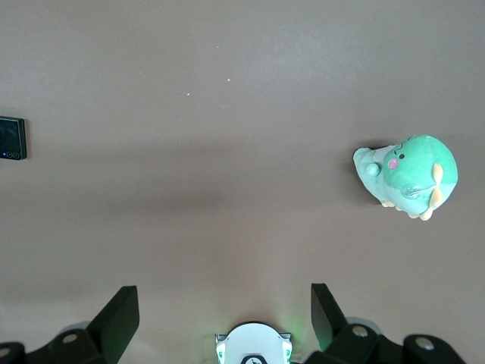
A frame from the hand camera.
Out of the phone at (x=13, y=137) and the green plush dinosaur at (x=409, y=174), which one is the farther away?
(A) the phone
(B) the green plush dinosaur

(A)

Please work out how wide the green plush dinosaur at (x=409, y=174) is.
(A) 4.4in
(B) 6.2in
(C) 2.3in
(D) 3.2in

(B)

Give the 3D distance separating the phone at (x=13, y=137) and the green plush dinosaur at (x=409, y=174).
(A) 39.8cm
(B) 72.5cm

(B)

